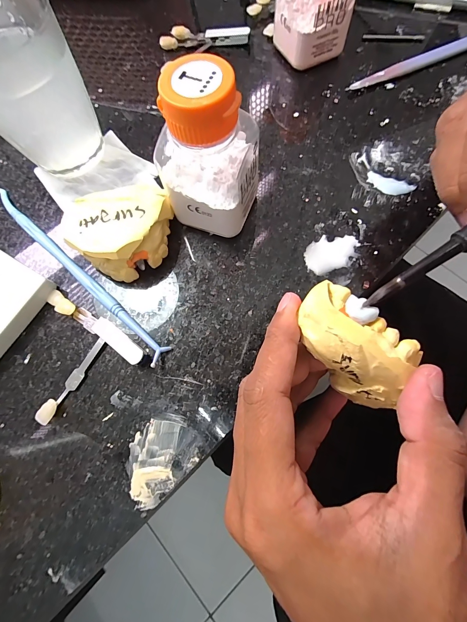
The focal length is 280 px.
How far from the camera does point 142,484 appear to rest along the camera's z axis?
0.418 ft

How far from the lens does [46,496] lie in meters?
0.128

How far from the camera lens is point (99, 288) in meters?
0.153

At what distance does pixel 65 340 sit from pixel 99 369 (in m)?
0.026

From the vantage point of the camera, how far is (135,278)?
0.158 m

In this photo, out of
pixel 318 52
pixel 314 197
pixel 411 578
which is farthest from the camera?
pixel 318 52

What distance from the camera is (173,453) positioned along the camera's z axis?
0.131 metres

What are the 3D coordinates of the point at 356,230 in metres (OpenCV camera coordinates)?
(0.070, -0.046, 0.162)

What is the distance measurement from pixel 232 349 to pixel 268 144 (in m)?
0.137

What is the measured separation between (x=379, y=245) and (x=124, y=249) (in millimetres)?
136

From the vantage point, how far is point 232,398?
0.137 meters

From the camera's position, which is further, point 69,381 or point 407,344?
point 69,381

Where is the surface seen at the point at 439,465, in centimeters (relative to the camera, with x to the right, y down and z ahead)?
(6.9, 5.2, 9.5)

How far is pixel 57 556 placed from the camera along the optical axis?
4.73 inches

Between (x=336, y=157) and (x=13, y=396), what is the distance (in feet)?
0.746

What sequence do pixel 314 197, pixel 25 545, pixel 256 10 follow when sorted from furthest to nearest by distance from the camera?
1. pixel 256 10
2. pixel 314 197
3. pixel 25 545

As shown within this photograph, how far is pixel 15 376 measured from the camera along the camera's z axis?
146mm

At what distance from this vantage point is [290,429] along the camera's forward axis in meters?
0.100

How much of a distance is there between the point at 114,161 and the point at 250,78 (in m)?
0.117

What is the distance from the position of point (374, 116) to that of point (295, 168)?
6.7 cm

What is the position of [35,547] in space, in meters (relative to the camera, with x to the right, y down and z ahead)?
(-0.085, 0.101, 0.121)

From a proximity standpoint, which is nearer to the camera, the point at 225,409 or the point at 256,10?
the point at 225,409
